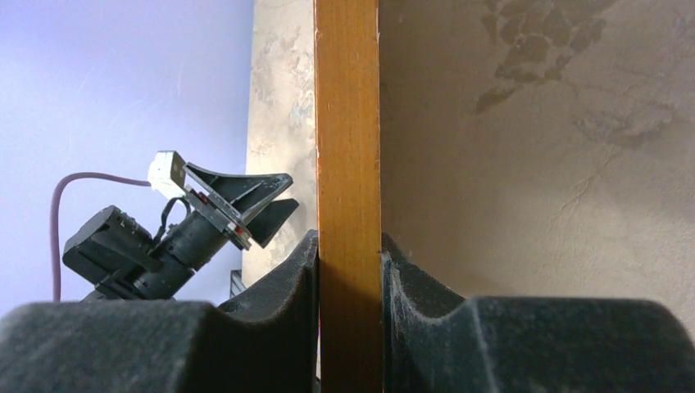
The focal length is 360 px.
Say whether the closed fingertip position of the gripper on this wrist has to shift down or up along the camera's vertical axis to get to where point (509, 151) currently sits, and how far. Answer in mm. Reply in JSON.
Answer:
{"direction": "up", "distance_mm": 50}

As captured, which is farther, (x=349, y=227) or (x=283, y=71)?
(x=283, y=71)

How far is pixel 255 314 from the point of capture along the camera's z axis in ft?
0.216

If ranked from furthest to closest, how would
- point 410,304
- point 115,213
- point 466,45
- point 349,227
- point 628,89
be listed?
point 115,213, point 466,45, point 628,89, point 349,227, point 410,304

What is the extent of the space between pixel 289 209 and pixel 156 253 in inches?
6.81

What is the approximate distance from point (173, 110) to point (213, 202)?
1.161 feet

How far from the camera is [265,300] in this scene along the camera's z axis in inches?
3.03

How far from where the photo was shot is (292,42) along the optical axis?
0.526 meters

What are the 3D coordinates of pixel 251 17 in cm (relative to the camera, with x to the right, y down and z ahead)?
(-20.1, -36.0, 68.7)

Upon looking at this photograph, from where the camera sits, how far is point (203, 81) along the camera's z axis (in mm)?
668

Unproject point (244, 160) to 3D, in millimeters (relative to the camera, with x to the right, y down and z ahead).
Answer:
(-229, -87, 743)

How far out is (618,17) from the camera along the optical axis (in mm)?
194

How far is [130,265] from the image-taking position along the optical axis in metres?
0.380

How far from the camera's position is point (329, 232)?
11.5 centimetres

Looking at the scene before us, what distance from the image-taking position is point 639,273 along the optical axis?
0.189 metres

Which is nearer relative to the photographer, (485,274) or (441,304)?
(441,304)

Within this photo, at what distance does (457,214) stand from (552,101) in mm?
102

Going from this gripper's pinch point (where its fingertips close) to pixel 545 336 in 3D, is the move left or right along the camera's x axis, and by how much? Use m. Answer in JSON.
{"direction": "right", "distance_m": 0.019}

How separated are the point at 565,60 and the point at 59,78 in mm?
695

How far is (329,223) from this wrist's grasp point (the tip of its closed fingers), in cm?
3.6

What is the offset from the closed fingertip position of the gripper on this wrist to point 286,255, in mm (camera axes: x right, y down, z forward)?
(-106, 69, 417)

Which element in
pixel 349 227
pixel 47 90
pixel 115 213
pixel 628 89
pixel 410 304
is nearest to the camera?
pixel 410 304

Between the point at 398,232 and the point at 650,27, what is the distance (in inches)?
8.91

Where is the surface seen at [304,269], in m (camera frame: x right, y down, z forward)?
(-0.014, 0.019, 0.099)

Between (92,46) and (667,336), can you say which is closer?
(667,336)

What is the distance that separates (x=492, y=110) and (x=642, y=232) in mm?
121

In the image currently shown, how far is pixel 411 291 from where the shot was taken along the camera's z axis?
0.084 m
